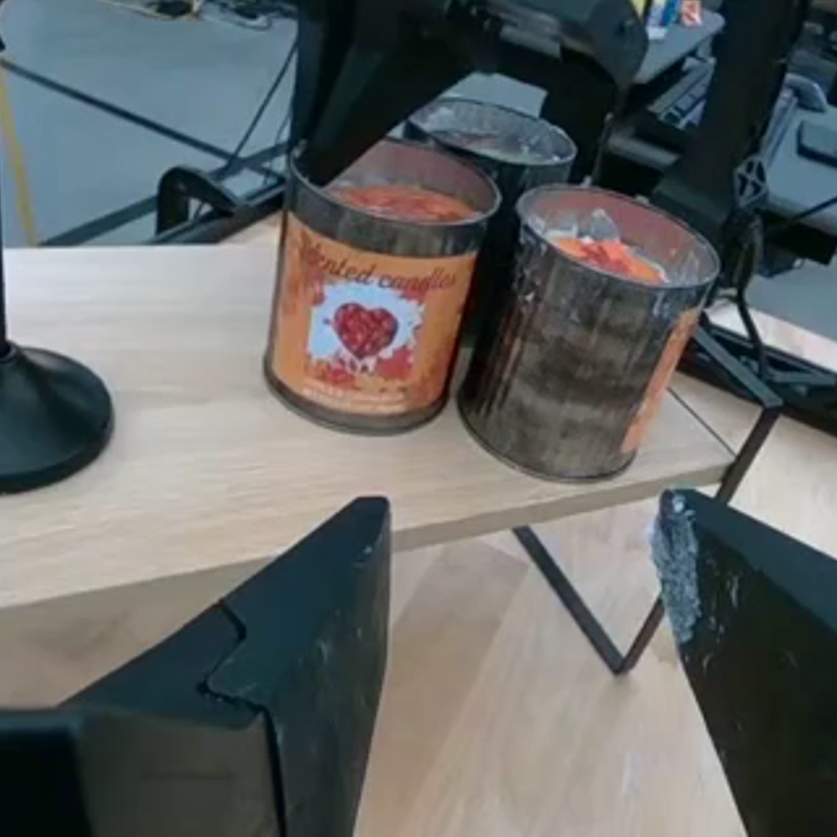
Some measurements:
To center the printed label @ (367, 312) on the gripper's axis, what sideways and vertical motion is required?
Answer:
left 1.4 inches, down 0.9 inches
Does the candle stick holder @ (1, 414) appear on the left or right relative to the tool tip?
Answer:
left
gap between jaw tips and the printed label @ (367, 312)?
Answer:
7.4 inches
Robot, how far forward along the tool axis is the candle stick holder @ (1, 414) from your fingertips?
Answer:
5.7 inches
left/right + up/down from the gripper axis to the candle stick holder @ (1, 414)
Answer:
left 5.8 inches, down 1.8 inches
